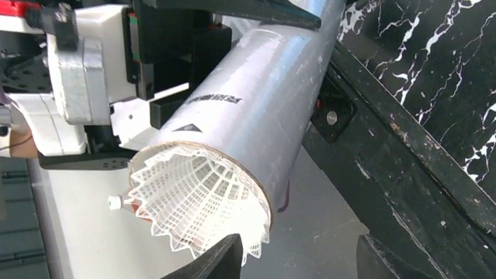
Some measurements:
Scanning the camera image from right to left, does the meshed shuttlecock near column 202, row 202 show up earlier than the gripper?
No.
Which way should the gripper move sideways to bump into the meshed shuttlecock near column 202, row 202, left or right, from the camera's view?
Left.
